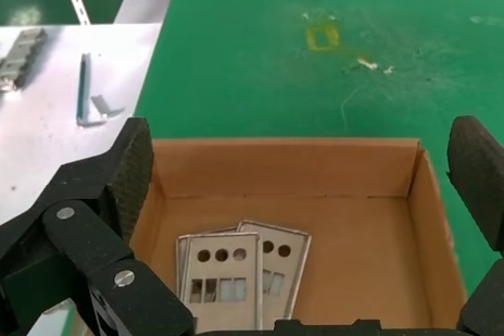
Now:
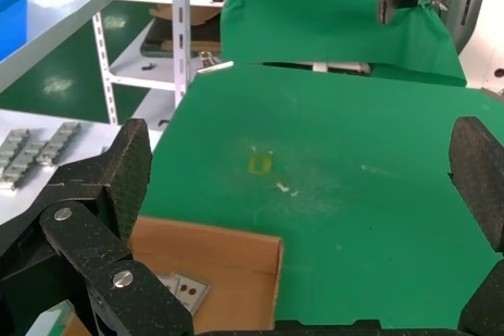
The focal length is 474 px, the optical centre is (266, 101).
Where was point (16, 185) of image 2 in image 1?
out of view
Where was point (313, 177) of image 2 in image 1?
[407, 43]
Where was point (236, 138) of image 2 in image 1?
[276, 6]
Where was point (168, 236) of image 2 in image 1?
[223, 164]
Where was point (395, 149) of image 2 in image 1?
out of view
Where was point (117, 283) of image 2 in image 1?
on the gripper
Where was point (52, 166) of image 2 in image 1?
[17, 91]
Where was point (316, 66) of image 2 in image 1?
out of view
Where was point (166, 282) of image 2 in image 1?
[237, 241]
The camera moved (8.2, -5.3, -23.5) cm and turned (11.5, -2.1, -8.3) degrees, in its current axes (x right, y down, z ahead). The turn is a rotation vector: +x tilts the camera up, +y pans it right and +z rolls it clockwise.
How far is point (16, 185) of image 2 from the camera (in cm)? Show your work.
Same point in image 1: out of view, so can't triangulate
Depth ~ 79.2 cm
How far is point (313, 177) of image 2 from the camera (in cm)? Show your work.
Same point in image 1: (407, 43)
Lens distortion: small
With the camera's turn undone = (407, 43) rotated by (-11.5, 2.1, 8.3) degrees = (426, 161)
Disparity in x = 426 - 313 = 113 px
Pixels from centre = 426 - 266 = 160 px
Depth = (focal length * move right - pixels from centre * move ahead) / disparity = (474 * 8.2 - 160 * (-23.5)) / 113 = (3886.8 - (-3760)) / 113 = 7646.8 / 113 = 67.7 cm
